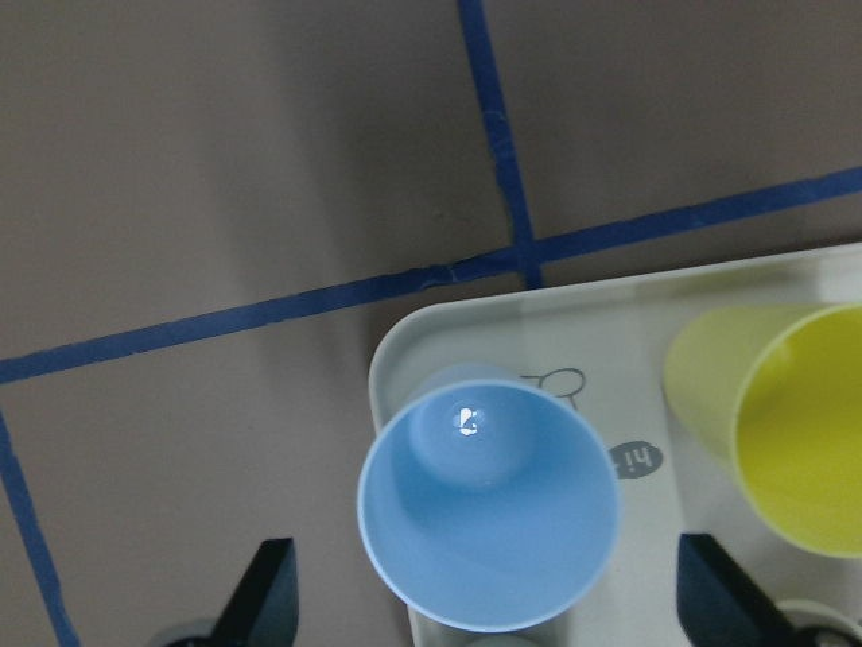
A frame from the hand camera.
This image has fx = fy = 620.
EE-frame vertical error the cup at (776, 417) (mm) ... up: 14
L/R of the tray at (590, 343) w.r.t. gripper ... right
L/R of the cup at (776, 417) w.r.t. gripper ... right
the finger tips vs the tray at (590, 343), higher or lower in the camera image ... lower
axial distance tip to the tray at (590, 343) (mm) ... 97
